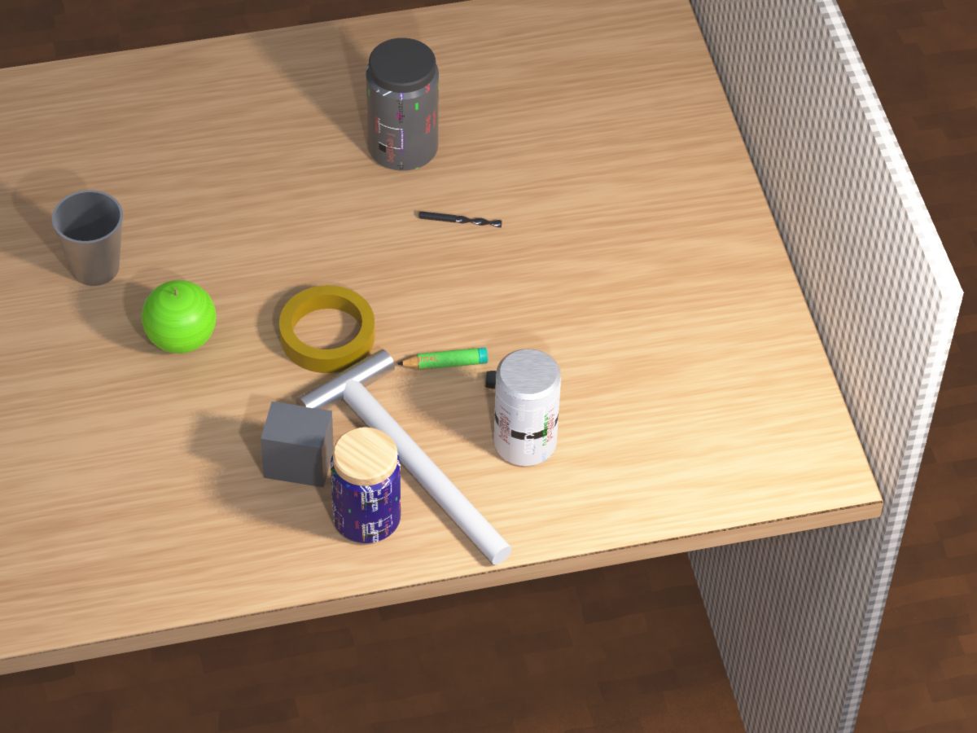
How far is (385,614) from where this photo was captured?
367.3cm

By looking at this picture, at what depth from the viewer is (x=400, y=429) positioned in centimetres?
276.0

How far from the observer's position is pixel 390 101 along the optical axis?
2.921m

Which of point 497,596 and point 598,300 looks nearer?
point 598,300

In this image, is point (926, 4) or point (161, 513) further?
point (926, 4)

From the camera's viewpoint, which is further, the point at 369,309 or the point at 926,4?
the point at 926,4

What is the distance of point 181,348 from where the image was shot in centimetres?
281.2

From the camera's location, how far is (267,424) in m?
2.704

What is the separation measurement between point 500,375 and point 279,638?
3.522 feet

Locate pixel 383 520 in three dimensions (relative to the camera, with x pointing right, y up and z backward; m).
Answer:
(-0.106, -0.156, -2.670)

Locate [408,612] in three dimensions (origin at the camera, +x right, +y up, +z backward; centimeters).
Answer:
(-11.1, -34.2, -367.5)

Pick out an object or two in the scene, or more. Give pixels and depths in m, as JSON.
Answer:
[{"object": "marker", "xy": [447, 358], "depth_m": 2.829}]

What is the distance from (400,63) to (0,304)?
20.12 inches

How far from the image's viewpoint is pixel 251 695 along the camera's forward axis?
3589 mm

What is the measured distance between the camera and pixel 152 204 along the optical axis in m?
2.978

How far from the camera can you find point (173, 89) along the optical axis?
3088mm

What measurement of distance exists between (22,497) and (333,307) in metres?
0.403

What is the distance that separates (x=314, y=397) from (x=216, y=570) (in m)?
0.222
